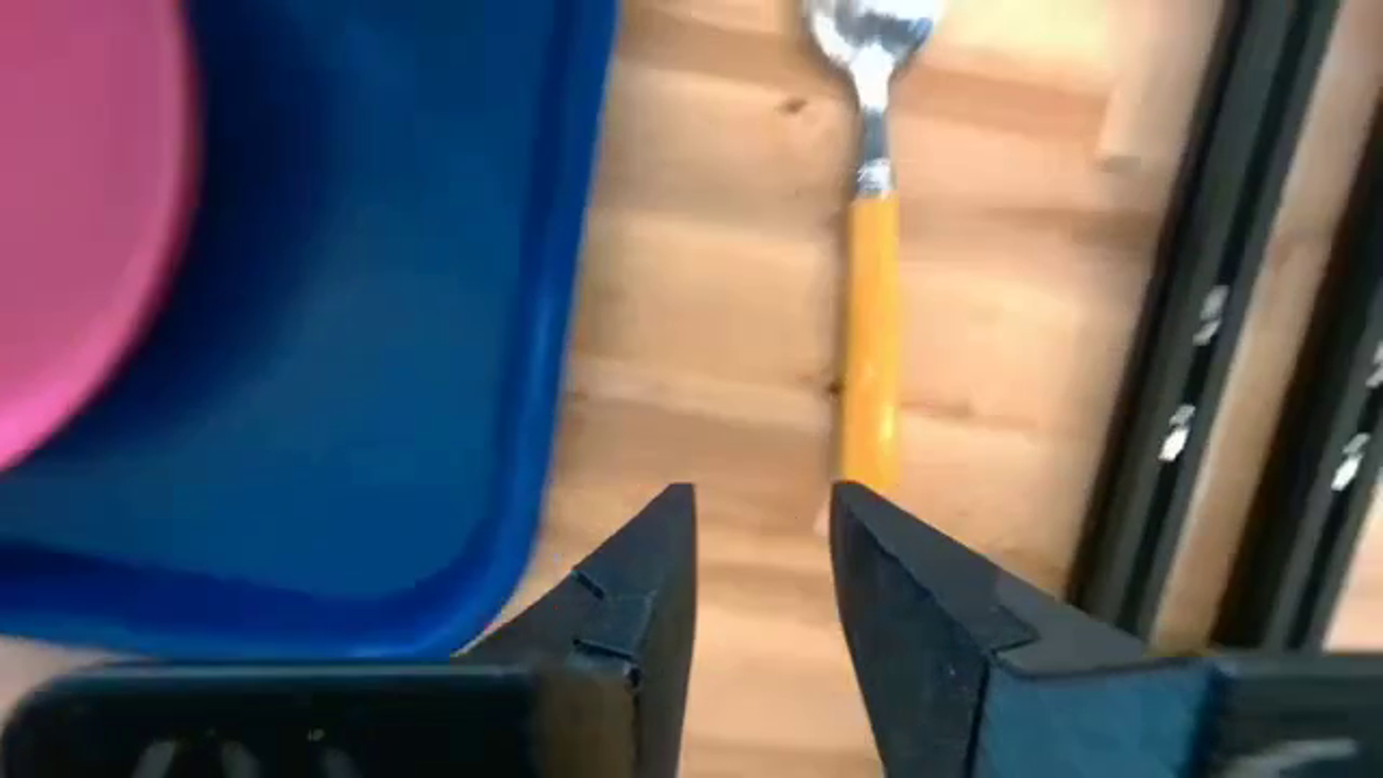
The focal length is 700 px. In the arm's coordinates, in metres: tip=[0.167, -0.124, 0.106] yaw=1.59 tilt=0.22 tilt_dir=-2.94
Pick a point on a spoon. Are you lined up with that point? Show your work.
Spoon: pixel (869, 260)
Going straight down, the gripper lands at: (754, 395)
Error right in the image ≈ 0.036 m
Error up in the image ≈ 0.043 m
Image right, in the arm's axes = (cos(yaw), sin(yaw)) = (cos(1.59), sin(1.59)) = (-0.019, 1.000)
Image up, in the arm's axes = (-sin(yaw), cos(yaw)) = (-1.000, -0.019)
Move = error right × image right + error up × image up = 0.036 × (-0.019, 1.000) + 0.043 × (-1.000, -0.019) = (-0.044, 0.035) m
Goal = tip + move = (0.167, -0.124) + (-0.044, 0.035) = (0.123, -0.089) m
Length of the move = √((-0.044)² + 0.035²) = 0.056 m
Lined up (within 0.02 m)? 0.056 ≥ 0.02, so no
